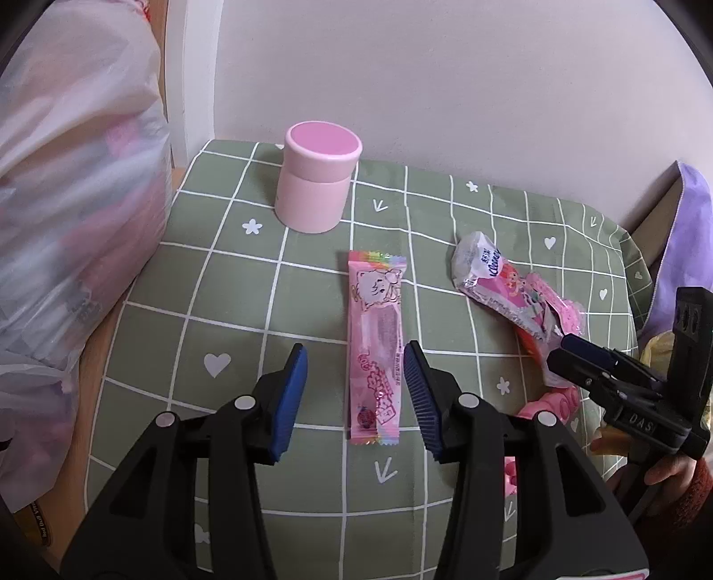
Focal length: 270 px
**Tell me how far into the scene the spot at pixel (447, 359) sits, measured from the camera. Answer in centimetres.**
Approx. 15.0 centimetres.

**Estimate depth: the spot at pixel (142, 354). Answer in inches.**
Approx. 3.9 inches.

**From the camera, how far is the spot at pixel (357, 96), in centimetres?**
Approx. 19.9 centimetres.

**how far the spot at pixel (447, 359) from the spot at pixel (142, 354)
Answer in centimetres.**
Approx. 16.4 centimetres.

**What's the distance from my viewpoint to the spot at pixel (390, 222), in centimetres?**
Approx. 19.4 centimetres.

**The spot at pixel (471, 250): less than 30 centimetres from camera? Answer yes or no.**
Yes.

